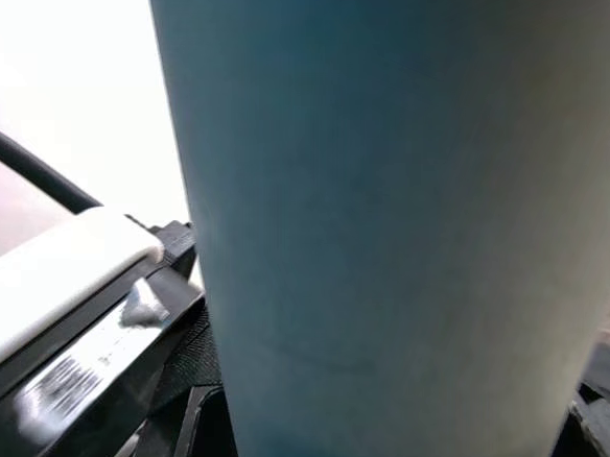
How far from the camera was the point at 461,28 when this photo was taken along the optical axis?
0.111 feet

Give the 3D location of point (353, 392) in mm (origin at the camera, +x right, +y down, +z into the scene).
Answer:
(6, 19, 49)

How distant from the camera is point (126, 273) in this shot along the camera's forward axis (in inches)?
3.44

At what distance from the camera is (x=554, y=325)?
47 mm

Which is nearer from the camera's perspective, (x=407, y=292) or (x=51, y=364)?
(x=407, y=292)

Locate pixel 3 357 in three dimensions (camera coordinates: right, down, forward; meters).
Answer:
(-0.051, 0.022, 0.071)

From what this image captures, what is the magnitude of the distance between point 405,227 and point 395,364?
0.016 m

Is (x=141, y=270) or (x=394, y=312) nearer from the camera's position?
(x=394, y=312)

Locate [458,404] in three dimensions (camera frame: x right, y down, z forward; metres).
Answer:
(0.018, 0.021, 0.049)

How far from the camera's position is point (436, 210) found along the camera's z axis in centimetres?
3.9

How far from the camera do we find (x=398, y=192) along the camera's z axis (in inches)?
1.53

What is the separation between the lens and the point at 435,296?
1.67 inches

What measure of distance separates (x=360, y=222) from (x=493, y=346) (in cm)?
2.1

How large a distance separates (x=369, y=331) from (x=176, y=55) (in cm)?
3.5

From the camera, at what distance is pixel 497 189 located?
38 millimetres

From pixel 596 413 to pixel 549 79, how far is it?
0.176ft

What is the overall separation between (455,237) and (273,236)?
18 mm

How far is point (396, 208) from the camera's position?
0.039 m

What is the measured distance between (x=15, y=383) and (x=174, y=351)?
0.084 feet

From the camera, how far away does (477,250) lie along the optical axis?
0.133ft
